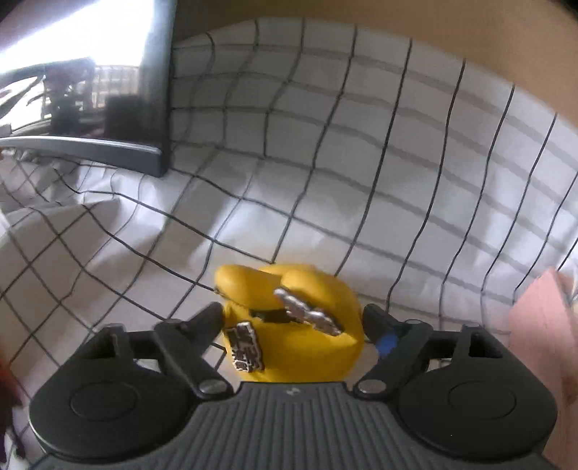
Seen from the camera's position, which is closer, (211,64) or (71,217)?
(71,217)

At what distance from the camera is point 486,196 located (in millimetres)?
172

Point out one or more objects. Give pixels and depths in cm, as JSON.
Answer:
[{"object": "yellow squishy toy", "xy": [293, 325], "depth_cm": 11.9}]

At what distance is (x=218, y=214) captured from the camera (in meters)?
0.194

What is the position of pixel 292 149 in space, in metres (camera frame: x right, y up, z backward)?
(0.002, 0.068, -0.183)

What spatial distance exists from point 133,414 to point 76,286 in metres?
0.173

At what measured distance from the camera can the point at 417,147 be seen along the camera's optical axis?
17.2cm

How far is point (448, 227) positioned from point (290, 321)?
0.467 feet

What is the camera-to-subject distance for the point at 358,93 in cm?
17.8

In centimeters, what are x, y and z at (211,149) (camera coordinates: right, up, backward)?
(-6.4, 7.9, -20.7)

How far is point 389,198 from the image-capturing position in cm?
17.4

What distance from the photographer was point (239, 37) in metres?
0.192

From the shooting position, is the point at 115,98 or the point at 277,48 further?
the point at 277,48

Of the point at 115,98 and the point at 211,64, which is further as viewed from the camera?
the point at 211,64

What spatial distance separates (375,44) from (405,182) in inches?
4.54

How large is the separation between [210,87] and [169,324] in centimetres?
20.9

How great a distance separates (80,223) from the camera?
7.33 inches

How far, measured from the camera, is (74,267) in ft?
0.550
